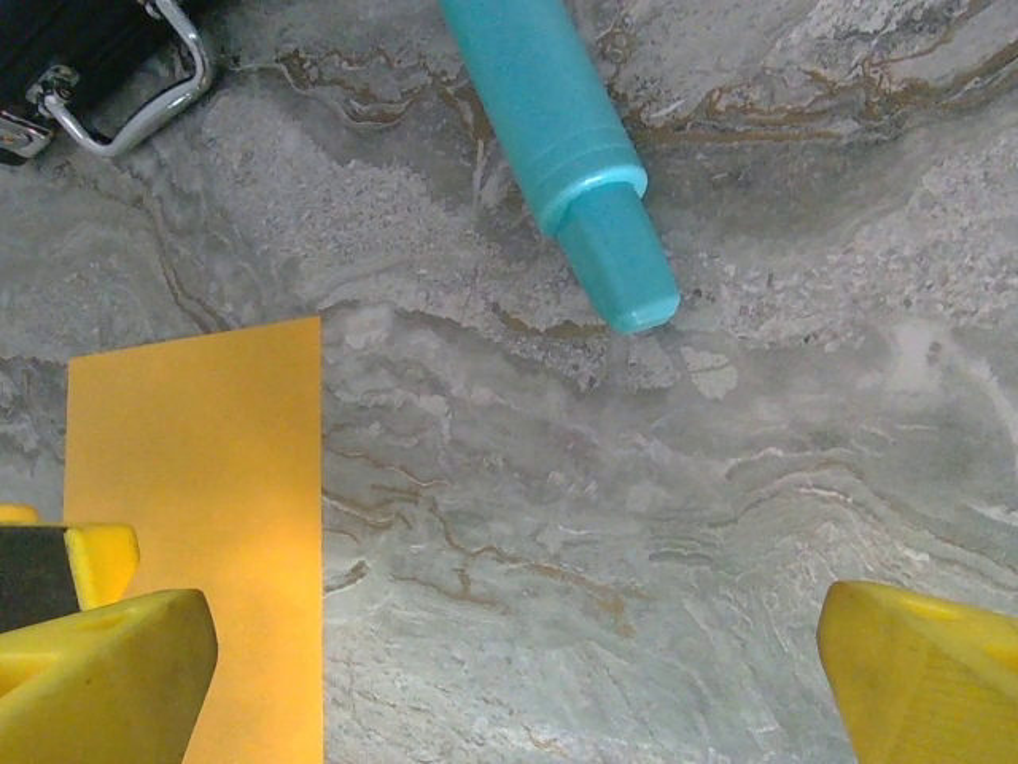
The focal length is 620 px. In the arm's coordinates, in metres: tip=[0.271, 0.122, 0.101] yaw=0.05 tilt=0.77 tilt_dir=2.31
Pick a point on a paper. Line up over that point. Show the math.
Paper: pixel (196, 433)
Where the gripper would land: (684, 546)
Offset right in the image: about -0.216 m
Offset up in the image: about 0.038 m
Image right, in the arm's axes = (cos(yaw), sin(yaw)) = (cos(0.05), sin(0.05)) = (0.999, 0.050)
Image up, in the arm's axes = (-sin(yaw), cos(yaw)) = (-0.050, 0.999)
Move = offset right * image right + offset up * image up = -0.216 * (0.999, 0.050) + 0.038 * (-0.050, 0.999) = (-0.218, 0.027) m
Goal = tip + move = (0.271, 0.122) + (-0.218, 0.027) = (0.053, 0.149) m
Distance to move = sqrt((-0.218)^2 + 0.027^2) = 0.220 m
Lined up before the move (within 0.02 m)? 0.220 >= 0.02, so no
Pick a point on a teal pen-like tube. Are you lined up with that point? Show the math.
Teal pen-like tube: pixel (581, 175)
Where the gripper would land: (684, 546)
Offset right in the image: about -0.011 m
Offset up in the image: about 0.094 m
Image right, in the arm's axes = (cos(yaw), sin(yaw)) = (cos(0.05), sin(0.05)) = (0.999, 0.050)
Image up, in the arm's axes = (-sin(yaw), cos(yaw)) = (-0.050, 0.999)
Move = offset right * image right + offset up * image up = -0.011 * (0.999, 0.050) + 0.094 * (-0.050, 0.999) = (-0.016, 0.093) m
Goal = tip + move = (0.271, 0.122) + (-0.016, 0.093) = (0.255, 0.215) m
Distance to move = sqrt((-0.016)^2 + 0.093^2) = 0.094 m
Lined up (within 0.02 m)? 0.094 >= 0.02, so no
